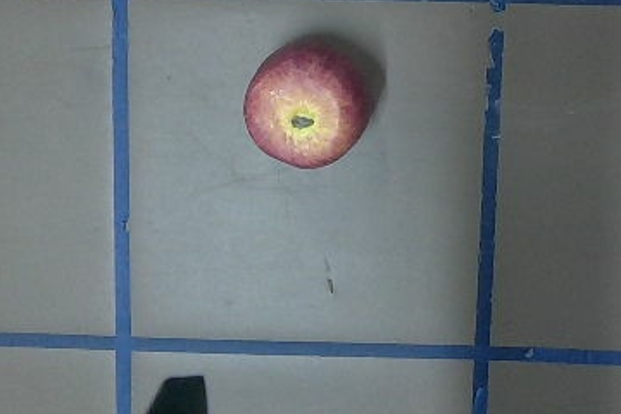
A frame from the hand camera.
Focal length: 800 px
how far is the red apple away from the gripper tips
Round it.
12 in.

